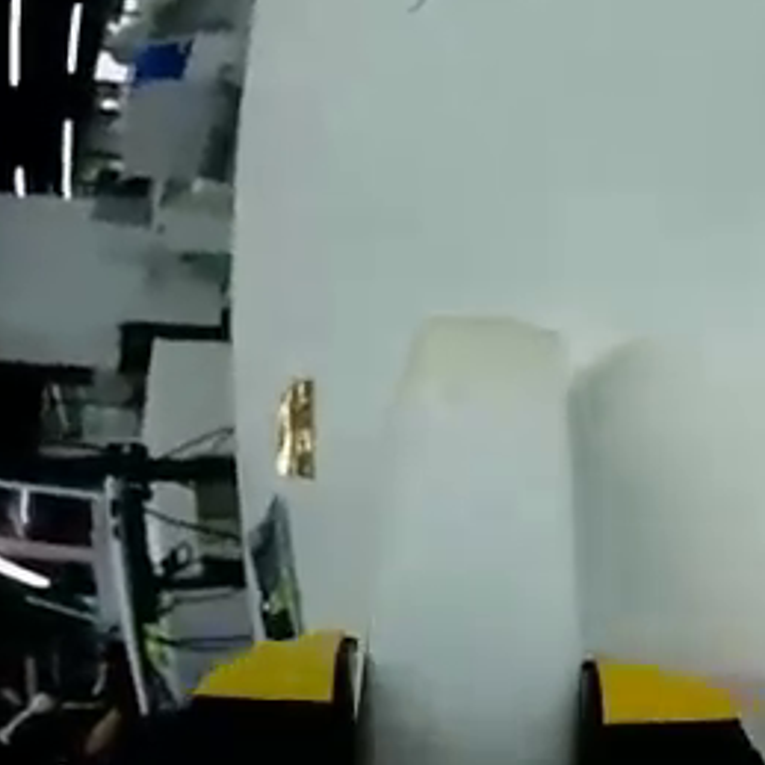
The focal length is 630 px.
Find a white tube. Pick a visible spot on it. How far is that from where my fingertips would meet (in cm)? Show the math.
Where the fingertips would meet: at (513, 618), depth ≈ 12.8 cm
White tube: at (471, 710), depth ≈ 8.7 cm
Forward = object depth − fingertip depth = 8.7 − 12.8 = -4.1 cm
Right of the fingertips ≈ -1.0 cm
Down from the fingertips ≈ -0.1 cm
Distance = √(forward² + right² + down²) = √((-4.1)² + (-1.0)² + (-0.1)²) = 4.2 cm
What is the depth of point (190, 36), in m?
1.616
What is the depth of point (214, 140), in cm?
236.1
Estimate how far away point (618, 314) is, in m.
0.161
